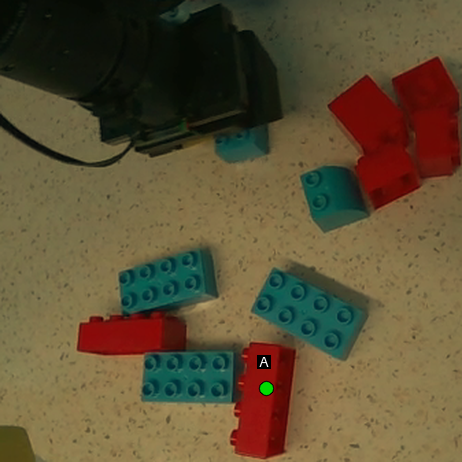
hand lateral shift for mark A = left by 0.015m
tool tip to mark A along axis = 0.172m
